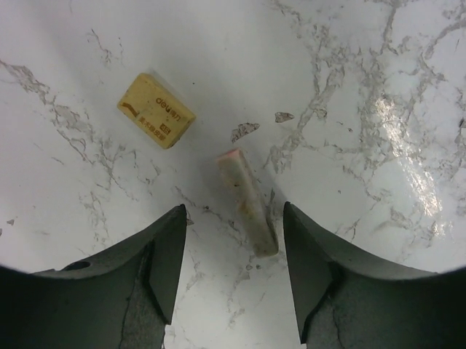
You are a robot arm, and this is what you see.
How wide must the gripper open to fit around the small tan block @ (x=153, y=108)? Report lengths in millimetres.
22
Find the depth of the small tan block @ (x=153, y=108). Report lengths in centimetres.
13.7
